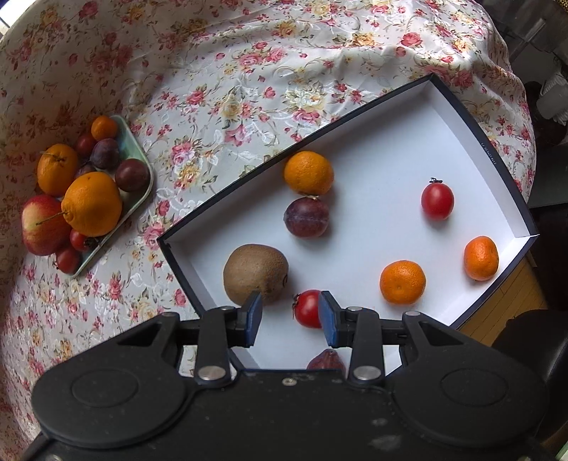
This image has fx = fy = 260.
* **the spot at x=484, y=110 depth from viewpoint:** 24.1 centimeters
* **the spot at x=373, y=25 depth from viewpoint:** 25.2 centimeters
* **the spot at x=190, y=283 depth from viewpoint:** 21.4 centimeters
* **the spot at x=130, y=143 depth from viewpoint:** 26.0 centimeters
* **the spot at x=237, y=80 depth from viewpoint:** 26.4 centimeters
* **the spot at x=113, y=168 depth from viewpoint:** 25.4 centimeters
